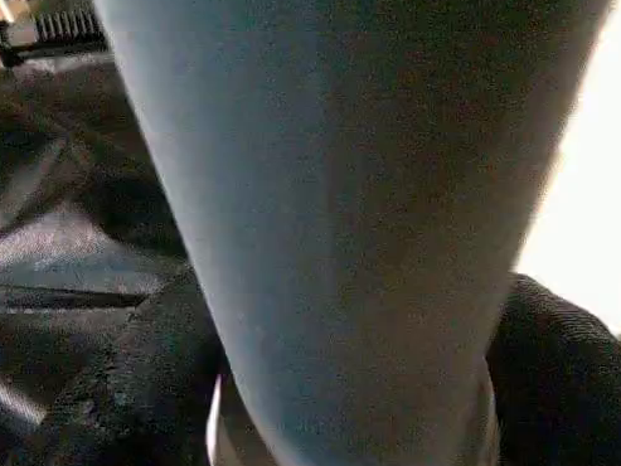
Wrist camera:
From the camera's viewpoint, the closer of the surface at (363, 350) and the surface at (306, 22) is the surface at (306, 22).
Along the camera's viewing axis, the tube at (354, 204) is 46 mm out.
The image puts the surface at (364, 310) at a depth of 55 mm.
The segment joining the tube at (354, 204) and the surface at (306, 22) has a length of 17 mm.
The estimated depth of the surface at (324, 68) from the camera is 39 mm.
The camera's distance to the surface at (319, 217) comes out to 47 mm.
